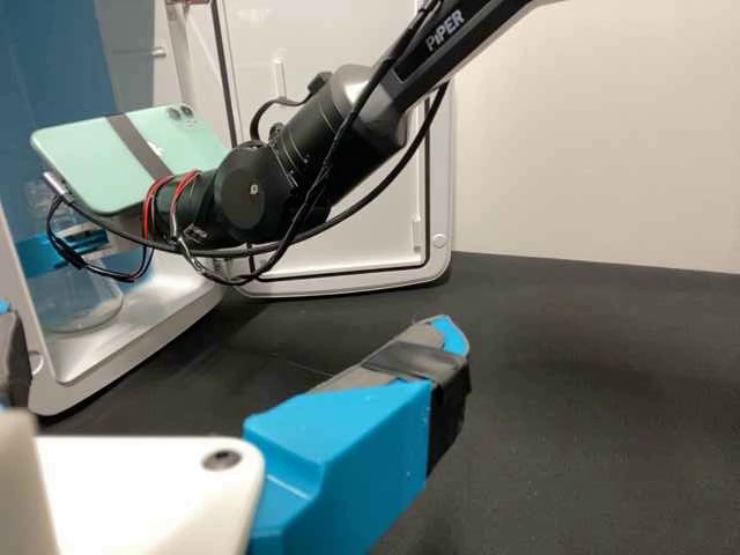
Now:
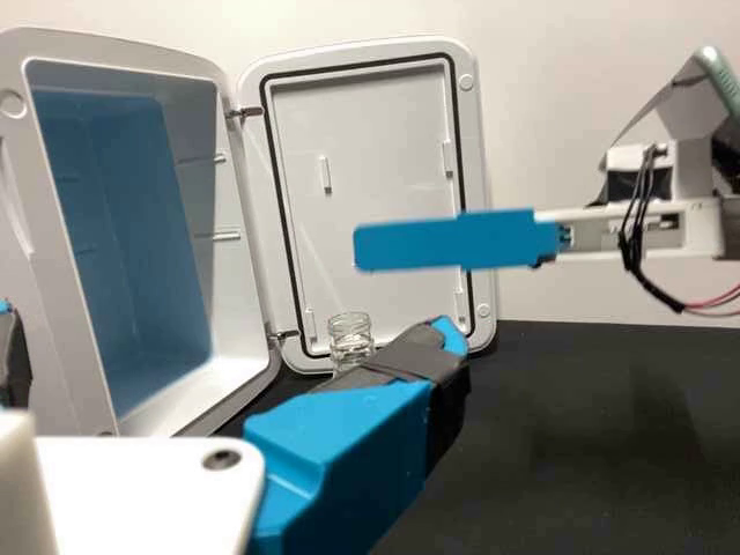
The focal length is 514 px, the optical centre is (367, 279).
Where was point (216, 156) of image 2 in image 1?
[155, 50]
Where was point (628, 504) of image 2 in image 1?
[565, 433]
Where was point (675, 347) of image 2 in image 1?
[619, 284]
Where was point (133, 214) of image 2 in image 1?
[58, 110]
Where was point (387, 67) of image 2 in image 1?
out of view
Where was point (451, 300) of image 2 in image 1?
[408, 228]
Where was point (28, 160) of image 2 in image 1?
out of view
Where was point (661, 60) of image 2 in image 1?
out of view
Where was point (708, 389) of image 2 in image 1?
[646, 325]
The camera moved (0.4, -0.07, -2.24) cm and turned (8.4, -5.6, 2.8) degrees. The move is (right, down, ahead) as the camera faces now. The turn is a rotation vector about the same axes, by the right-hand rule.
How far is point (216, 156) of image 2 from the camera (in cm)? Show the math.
In image 1: (155, 50)
Lens distortion: small
With the camera's turn undone = (155, 50) rotated by (-8.4, 5.6, -2.8) degrees = (212, 150)
Parallax in y = 150 - 156 = -6 px, too small to triangulate
Depth: about 57.4 cm
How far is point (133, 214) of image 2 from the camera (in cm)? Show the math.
In image 1: (58, 110)
Lens distortion: small
With the camera's turn undone = (58, 110) rotated by (-8.4, 5.6, -2.8) degrees = (126, 209)
Parallax in x = 126 - 133 = -7 px, too small to triangulate
Depth: about 62.8 cm
